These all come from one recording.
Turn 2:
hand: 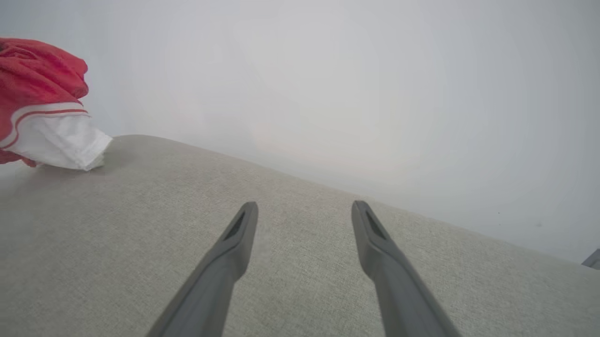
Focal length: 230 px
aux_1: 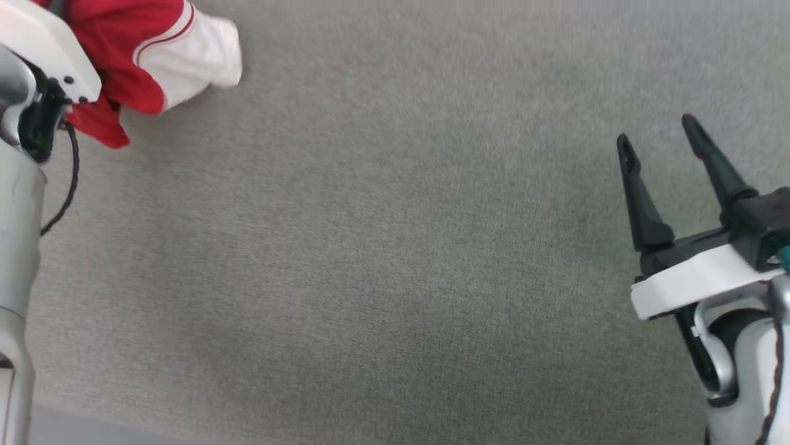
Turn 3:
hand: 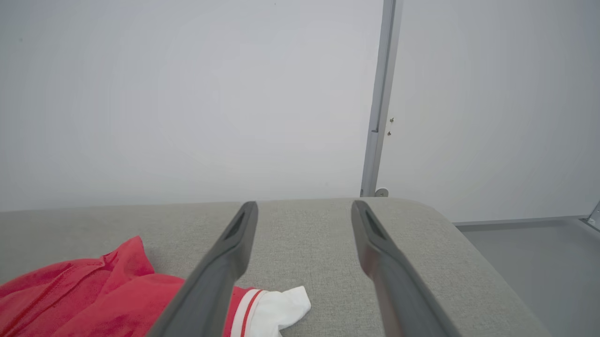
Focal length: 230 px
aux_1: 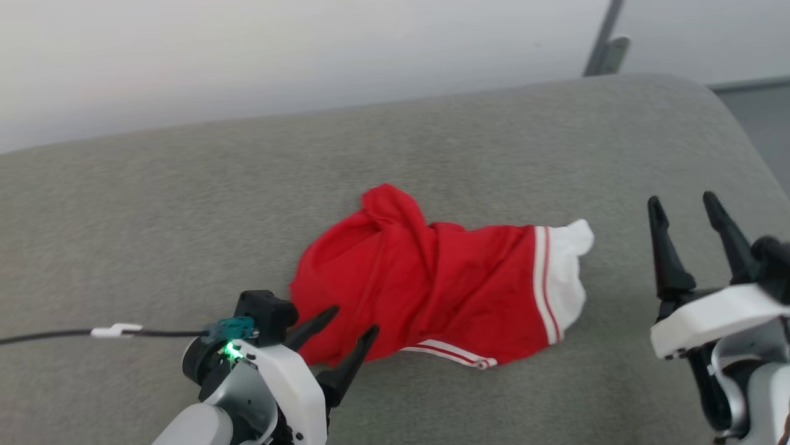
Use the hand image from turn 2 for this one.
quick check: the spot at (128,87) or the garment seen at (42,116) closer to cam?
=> garment seen at (42,116)
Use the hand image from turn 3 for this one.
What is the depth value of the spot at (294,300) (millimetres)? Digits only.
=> 265
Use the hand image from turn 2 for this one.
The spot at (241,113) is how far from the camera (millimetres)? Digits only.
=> 552
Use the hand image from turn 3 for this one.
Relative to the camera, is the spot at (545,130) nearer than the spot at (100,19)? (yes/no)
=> No.
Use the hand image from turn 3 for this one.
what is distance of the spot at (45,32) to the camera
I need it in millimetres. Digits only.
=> 462
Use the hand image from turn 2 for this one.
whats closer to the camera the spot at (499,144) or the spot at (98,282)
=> spot at (98,282)
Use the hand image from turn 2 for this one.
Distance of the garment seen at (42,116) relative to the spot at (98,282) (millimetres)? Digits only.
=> 271
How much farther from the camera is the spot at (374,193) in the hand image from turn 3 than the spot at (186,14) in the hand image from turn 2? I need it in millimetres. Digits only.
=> 249
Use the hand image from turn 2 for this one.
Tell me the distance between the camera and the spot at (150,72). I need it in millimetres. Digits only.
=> 631
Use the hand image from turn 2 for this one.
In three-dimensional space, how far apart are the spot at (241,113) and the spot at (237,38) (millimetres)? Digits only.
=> 160
